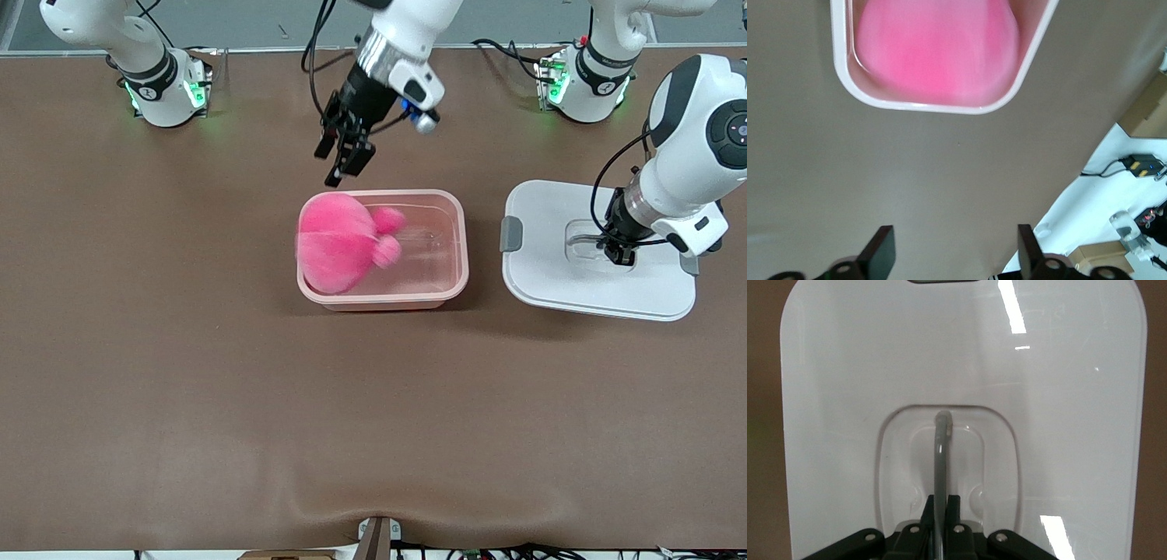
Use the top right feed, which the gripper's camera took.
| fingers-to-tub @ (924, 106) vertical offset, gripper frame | Up: 75 mm. |
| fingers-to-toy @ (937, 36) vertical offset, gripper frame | Up: 160 mm. |
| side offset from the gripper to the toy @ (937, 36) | Left: 31 mm. |
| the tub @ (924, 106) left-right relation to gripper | Left. |
